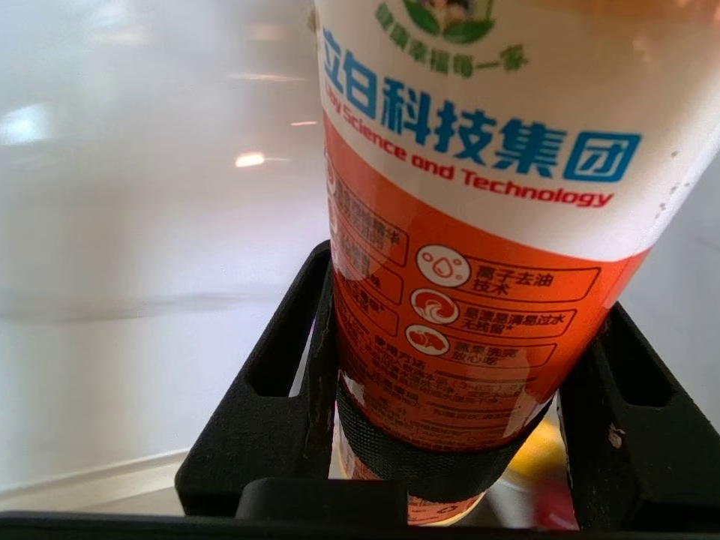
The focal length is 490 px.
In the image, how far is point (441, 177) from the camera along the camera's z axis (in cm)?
6.1

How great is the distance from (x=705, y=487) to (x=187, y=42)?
343mm

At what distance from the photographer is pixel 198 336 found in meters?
0.438

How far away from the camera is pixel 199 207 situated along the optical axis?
0.372 meters

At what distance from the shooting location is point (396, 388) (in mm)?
95

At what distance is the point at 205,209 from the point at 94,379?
7.31 inches

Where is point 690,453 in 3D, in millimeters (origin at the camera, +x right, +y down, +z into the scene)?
(53, 29, 73)

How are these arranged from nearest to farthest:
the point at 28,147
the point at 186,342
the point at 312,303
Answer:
1. the point at 312,303
2. the point at 28,147
3. the point at 186,342

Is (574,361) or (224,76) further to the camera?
(224,76)

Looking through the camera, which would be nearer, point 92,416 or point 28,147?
point 28,147

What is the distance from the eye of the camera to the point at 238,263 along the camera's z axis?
1.334ft

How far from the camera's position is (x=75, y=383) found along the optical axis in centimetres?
42.6

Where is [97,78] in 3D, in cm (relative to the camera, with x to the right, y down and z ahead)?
(-16.1, -11.8, 31.3)

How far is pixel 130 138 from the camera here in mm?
336

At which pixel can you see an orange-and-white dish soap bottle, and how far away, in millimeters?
[484,224], 63 millimeters

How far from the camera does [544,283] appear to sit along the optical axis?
2.71 inches
